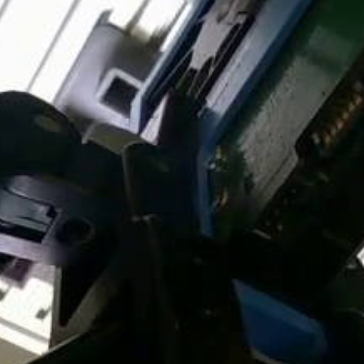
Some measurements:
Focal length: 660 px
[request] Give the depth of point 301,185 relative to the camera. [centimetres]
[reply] about 10.1 cm
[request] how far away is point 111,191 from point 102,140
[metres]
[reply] about 0.013 m
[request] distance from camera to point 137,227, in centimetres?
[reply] about 9.3 cm
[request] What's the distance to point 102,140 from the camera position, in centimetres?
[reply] about 11.5 cm
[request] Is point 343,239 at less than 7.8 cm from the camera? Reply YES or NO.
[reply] NO
